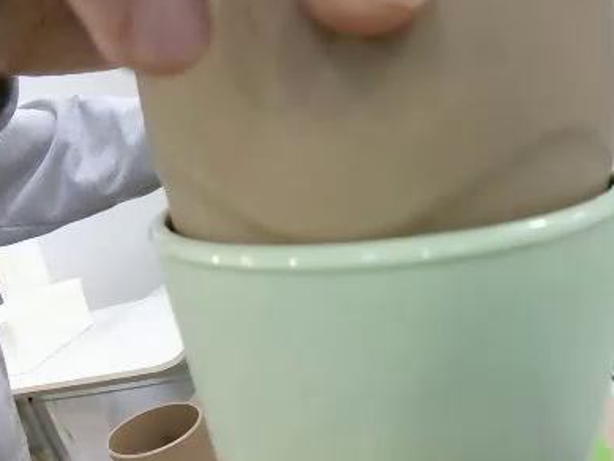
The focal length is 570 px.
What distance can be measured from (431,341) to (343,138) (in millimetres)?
25

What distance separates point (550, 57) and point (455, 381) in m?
0.040

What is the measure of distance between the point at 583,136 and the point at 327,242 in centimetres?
3.5

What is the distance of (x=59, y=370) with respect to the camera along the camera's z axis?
1.256 m

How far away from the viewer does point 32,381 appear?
122.2 centimetres

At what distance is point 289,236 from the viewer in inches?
2.74

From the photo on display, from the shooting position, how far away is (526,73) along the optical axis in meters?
0.060

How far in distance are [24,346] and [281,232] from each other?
1.459 m

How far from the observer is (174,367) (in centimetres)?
116.3

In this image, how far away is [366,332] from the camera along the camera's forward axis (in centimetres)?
6.4

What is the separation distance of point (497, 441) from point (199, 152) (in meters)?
0.055

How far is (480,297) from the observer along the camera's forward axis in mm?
63

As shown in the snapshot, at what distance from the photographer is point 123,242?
8.407ft

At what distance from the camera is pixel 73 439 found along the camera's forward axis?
6.691 feet

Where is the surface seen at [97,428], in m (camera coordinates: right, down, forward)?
(-0.817, 0.741, 2.007)

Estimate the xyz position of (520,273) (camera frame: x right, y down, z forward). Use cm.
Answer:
(2.4, 0.5, 6.3)

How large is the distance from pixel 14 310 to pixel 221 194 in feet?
4.931

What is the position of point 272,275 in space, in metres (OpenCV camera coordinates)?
(-0.004, 0.005, 0.068)
